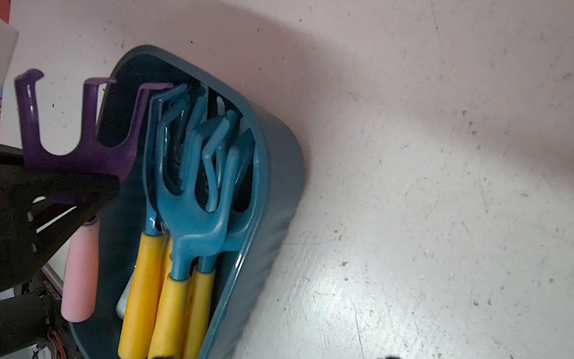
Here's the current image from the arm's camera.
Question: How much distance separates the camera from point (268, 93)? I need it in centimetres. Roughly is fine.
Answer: That's 25 centimetres.

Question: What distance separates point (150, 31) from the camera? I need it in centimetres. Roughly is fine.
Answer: It's 32 centimetres away.

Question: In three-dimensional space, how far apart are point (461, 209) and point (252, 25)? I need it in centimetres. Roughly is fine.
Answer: roughly 19 centimetres

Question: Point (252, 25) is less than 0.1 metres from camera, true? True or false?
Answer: false

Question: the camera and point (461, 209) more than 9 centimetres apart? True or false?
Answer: true

